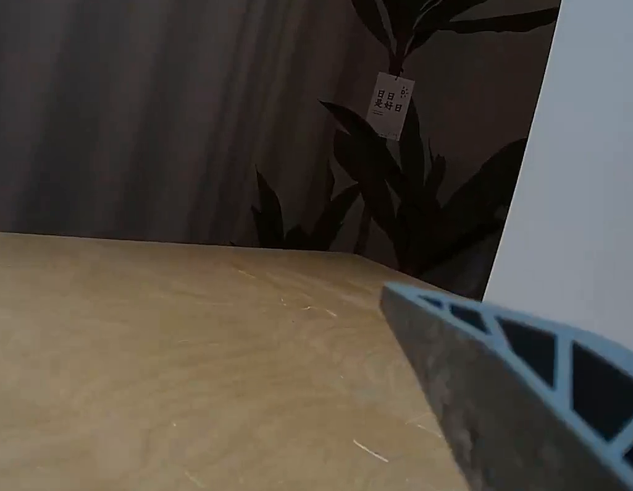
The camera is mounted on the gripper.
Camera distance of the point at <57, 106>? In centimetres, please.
In camera coordinates, the point at <57, 106> has a depth of 96.2 cm.

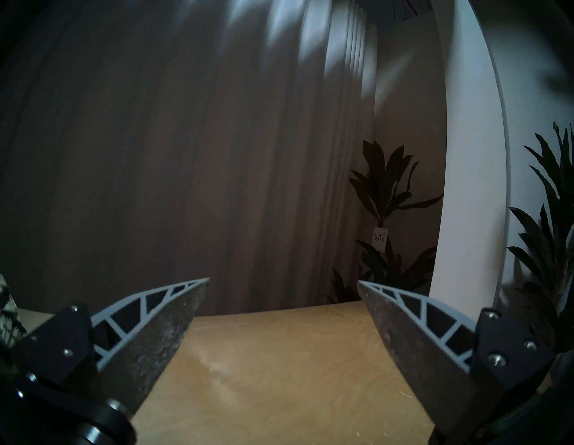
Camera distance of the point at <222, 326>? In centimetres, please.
In camera coordinates, the point at <222, 326> has a depth of 38.6 cm.

